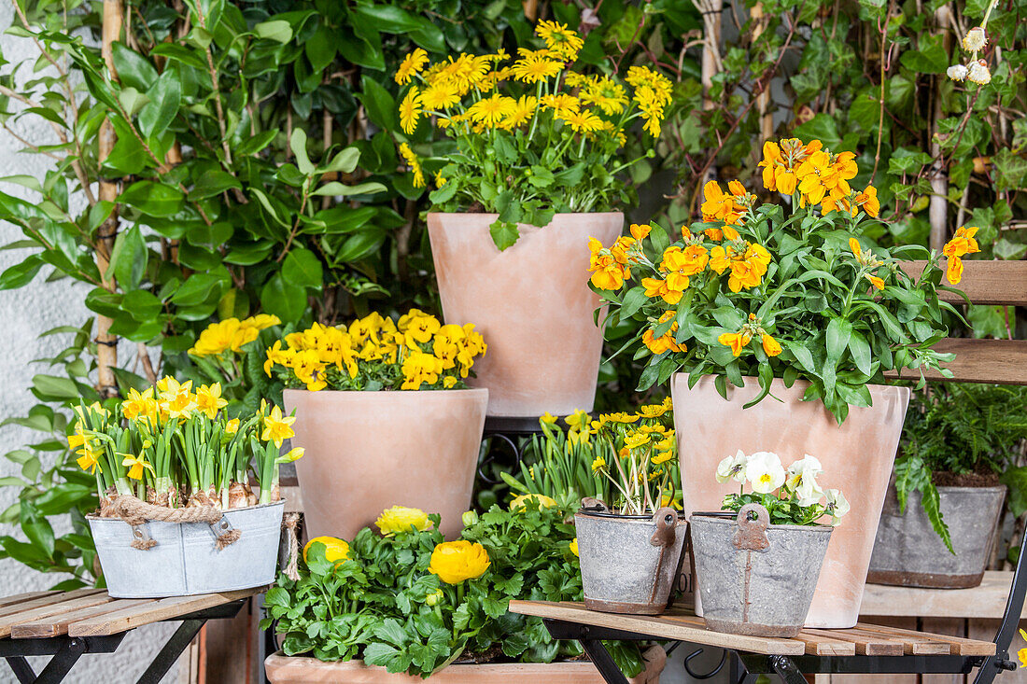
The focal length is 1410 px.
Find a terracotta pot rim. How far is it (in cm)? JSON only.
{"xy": [781, 381], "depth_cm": 126.6}
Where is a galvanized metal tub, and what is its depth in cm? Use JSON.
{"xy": [189, 554], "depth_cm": 138.7}
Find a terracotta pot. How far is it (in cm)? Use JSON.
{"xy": [794, 440], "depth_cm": 125.7}
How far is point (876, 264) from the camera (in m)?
1.234
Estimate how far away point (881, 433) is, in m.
1.258
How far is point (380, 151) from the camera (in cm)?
192.6
